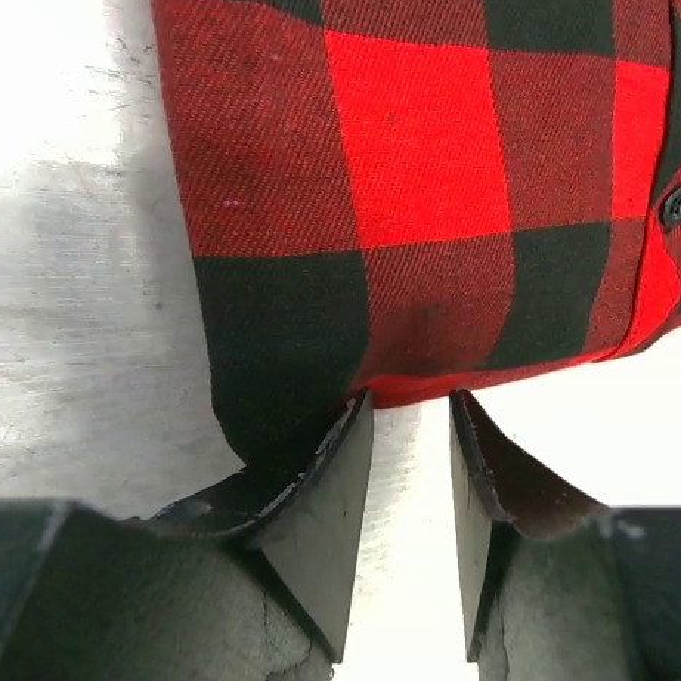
Q1. If a tag for the gripper must sit beside it facing the small button at (677, 204), should it go on the gripper's right or left side?
A1. right

Q2. Would an arrow drawn from the gripper pointing away from the small button at (677, 204) aim to the right or left?
A2. left

